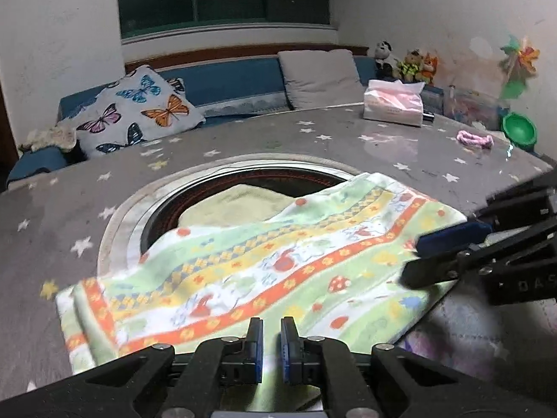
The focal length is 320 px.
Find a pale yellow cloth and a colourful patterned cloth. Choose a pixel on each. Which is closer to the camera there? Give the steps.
Pale yellow cloth: at (234, 206), depth ~ 29.5 cm
Colourful patterned cloth: at (260, 265), depth ~ 21.3 cm
Depths: 21.3 < 29.5
Closer to the camera: colourful patterned cloth
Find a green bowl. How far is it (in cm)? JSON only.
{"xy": [519, 129], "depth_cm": 140.2}
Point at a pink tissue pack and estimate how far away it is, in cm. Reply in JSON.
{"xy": [393, 104], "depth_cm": 53.8}
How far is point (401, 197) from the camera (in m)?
0.266
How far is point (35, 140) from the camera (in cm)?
105.6
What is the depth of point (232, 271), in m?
0.209
